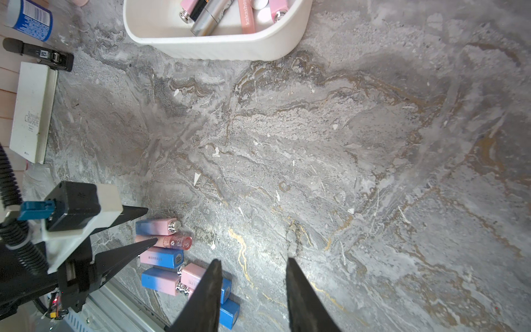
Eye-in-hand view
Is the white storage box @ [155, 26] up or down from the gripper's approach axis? up
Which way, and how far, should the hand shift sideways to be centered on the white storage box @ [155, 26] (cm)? 14.8 cm left
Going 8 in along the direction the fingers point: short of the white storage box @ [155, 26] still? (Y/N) Y
